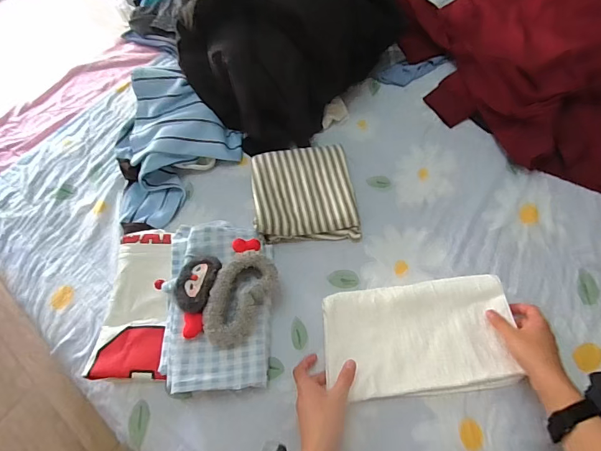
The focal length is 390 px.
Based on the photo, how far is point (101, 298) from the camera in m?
0.769

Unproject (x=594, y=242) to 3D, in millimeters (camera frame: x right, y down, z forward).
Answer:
(543, 31, 670)

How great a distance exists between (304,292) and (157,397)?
0.287 m

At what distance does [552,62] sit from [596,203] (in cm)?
32.0

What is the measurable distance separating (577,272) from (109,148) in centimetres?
101.5

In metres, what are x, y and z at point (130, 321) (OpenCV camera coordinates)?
(-0.285, 0.162, 0.701)

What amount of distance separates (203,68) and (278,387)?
25.37 inches

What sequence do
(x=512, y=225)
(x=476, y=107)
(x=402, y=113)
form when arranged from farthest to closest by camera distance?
(x=402, y=113) → (x=476, y=107) → (x=512, y=225)

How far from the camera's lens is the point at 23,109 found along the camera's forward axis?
104.5 centimetres

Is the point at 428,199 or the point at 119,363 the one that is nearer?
the point at 119,363

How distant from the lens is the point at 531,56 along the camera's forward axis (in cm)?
80.3

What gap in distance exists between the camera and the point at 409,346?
0.626m

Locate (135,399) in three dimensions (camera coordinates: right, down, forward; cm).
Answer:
(-26.3, 28.0, 66.9)

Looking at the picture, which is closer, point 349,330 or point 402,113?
point 349,330

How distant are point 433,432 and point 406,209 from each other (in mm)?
387

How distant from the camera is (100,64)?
43.33 inches

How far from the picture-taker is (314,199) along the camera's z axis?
749 millimetres

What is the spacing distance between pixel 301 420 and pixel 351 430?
9.7 cm

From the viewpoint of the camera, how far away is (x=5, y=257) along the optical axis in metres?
0.841

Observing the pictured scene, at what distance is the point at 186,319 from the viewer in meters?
0.626

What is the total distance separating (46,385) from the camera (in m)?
1.135

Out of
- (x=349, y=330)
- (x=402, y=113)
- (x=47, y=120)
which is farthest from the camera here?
(x=47, y=120)

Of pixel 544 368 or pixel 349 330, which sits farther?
pixel 349 330
